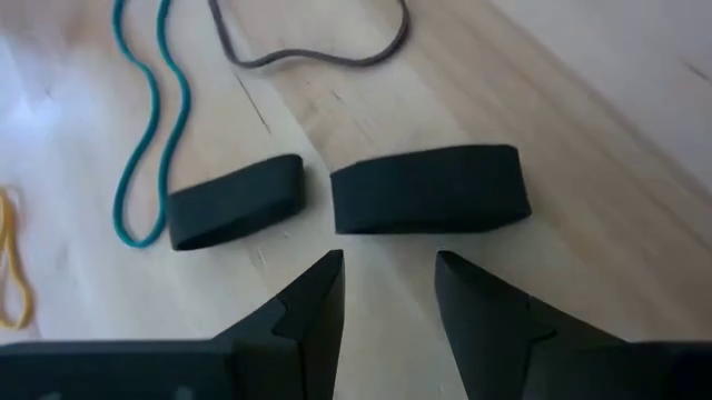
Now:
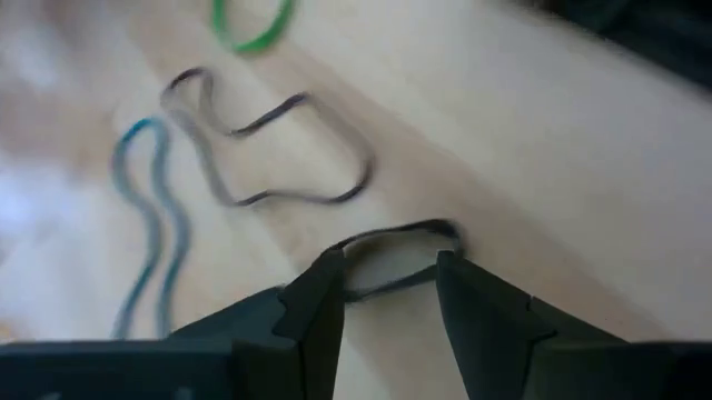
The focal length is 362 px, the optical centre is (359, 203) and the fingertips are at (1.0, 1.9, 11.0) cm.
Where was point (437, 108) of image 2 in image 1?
out of view
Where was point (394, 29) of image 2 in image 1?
out of view
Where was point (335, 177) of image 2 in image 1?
[366, 33]
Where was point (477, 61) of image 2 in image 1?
out of view
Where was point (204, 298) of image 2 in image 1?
[205, 166]
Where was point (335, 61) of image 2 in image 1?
out of view
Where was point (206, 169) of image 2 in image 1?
[216, 21]
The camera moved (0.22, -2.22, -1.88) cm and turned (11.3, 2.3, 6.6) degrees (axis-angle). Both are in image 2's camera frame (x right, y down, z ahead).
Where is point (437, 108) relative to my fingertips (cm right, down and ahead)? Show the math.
In image 1: out of view, so can't triangulate
Depth ≈ 14.4 cm
Right of the camera = (x - centre x) · depth / focal length = (437 - 359) · 14.4 / 362 = 3.1 cm
Down from the camera = (y - centre y) · depth / focal length = (108 - 203) · 14.4 / 362 = -3.8 cm
Offset = (right, down, depth) - fingertips = (3.1, -3.8, 14.4) - (1.0, 1.9, 11.0) = (2.1, -5.7, 3.4) cm
Between the fingers? no
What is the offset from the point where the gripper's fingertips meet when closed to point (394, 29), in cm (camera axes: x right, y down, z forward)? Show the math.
In image 1: out of view, so can't triangulate
Depth ≈ 16.0 cm
Right of the camera = (x - centre x) · depth / focal length = (394 - 359) · 16.0 / 362 = 1.5 cm
Down from the camera = (y - centre y) · depth / focal length = (29 - 203) · 16.0 / 362 = -7.7 cm
Offset = (right, down, depth) - fingertips = (1.5, -7.7, 16.0) - (1.0, 1.9, 11.0) = (0.5, -9.6, 5.0) cm
Between the fingers? no
